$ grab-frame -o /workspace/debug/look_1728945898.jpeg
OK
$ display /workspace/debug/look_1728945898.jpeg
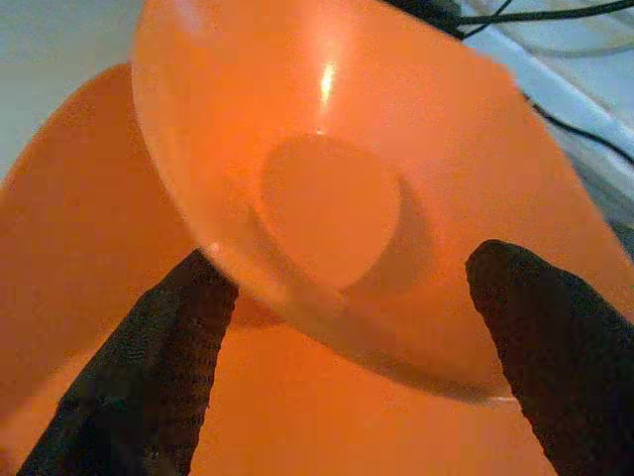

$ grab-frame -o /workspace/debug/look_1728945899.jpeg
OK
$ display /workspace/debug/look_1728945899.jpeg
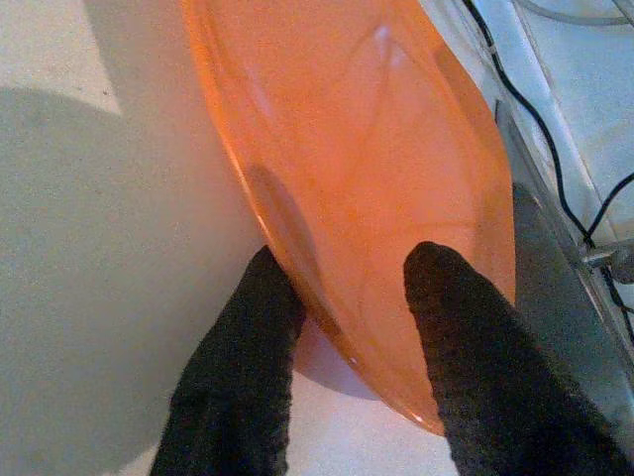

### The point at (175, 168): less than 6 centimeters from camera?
no

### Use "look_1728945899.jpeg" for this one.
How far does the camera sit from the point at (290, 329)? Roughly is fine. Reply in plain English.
It's about 7 centimeters away.

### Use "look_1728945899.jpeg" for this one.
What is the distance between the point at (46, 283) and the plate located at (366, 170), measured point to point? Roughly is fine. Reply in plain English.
Just about 11 centimeters.

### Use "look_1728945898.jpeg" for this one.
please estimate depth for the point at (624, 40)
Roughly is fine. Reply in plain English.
Its depth is about 35 centimeters.

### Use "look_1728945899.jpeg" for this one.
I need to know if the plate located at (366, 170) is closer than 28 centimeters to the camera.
yes

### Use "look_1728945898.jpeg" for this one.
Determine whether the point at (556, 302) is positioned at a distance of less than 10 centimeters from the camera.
yes

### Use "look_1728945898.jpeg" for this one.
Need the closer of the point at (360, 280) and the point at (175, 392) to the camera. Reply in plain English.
That would be the point at (175, 392).

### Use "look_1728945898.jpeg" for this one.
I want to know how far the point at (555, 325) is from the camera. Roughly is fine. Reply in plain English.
Roughly 7 centimeters.

